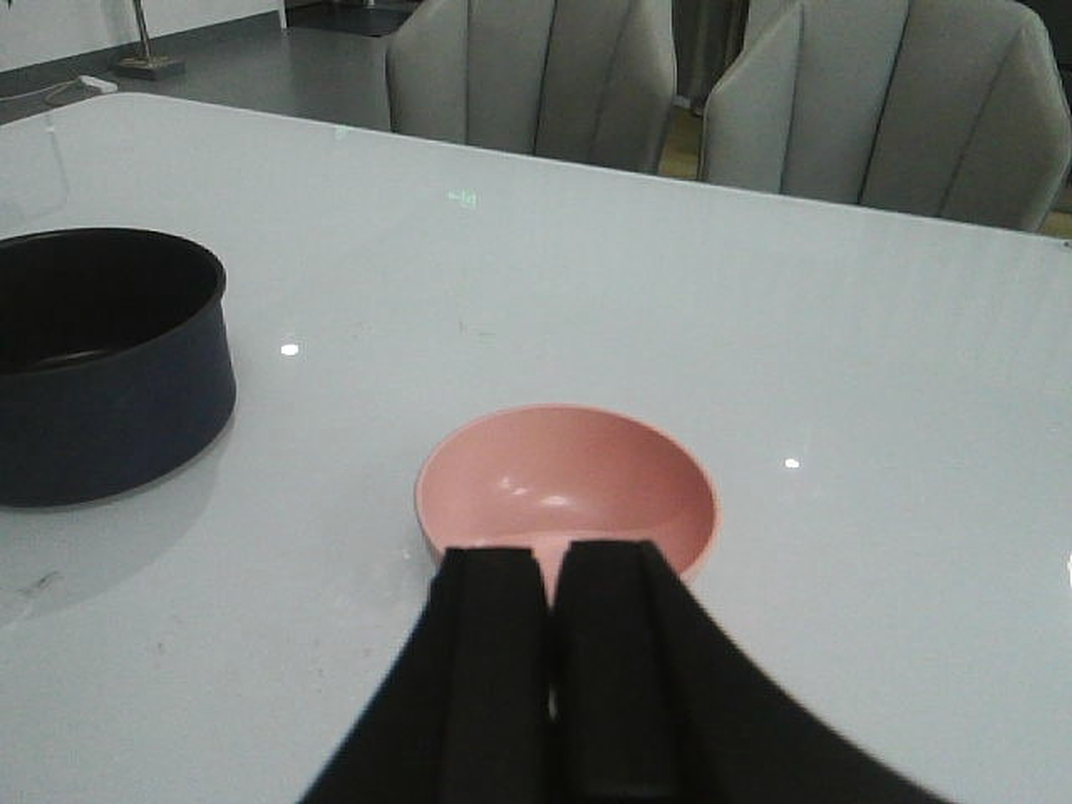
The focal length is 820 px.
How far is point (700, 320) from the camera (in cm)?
62.6
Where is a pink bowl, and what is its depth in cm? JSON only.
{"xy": [541, 478], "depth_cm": 41.3}
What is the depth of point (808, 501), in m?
0.457
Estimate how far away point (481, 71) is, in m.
1.370
